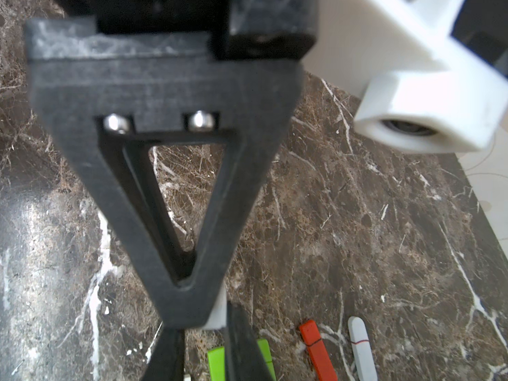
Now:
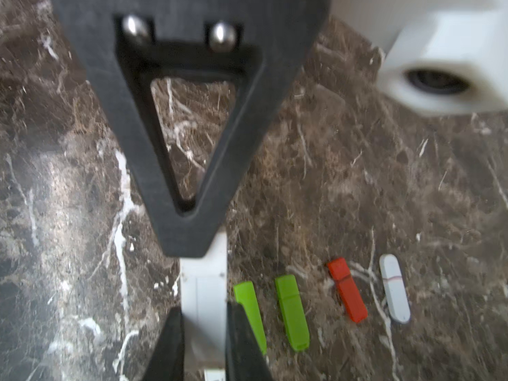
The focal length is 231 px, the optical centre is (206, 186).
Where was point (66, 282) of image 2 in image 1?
[34, 350]
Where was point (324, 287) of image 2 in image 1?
[296, 351]
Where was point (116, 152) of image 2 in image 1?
[99, 212]
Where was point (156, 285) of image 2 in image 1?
[128, 352]
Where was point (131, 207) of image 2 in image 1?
[109, 268]
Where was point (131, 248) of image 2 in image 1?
[106, 312]
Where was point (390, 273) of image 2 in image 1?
[358, 336]
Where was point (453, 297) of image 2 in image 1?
[417, 359]
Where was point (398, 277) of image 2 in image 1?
[365, 340]
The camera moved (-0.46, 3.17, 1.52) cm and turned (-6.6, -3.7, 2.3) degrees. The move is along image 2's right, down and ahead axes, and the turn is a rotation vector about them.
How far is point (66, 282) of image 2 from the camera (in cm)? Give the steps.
Same point in image 1: (34, 350)
Lens distortion: small, but non-square pixels can throw off triangulation
Depth ≈ 19.7 cm
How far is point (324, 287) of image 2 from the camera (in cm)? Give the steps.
Same point in image 1: (296, 351)
Lens distortion: small, but non-square pixels can throw off triangulation
Depth ≈ 23.0 cm
